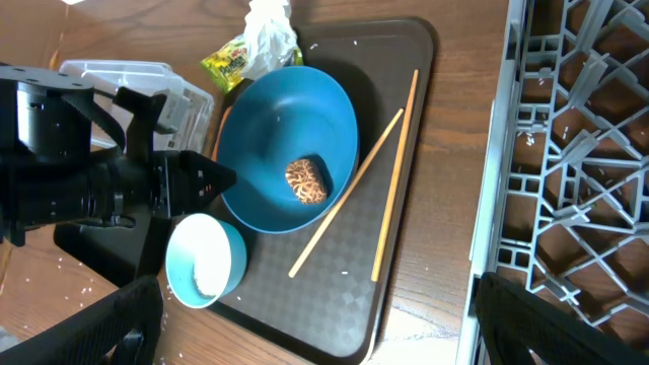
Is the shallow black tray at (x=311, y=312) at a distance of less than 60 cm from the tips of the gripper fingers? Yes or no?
yes
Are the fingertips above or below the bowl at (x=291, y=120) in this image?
below
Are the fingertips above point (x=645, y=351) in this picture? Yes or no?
yes
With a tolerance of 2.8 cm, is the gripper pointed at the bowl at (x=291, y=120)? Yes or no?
no
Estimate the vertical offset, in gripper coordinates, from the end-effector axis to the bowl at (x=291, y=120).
down 38 mm
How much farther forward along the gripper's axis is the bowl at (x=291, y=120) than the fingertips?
363 mm
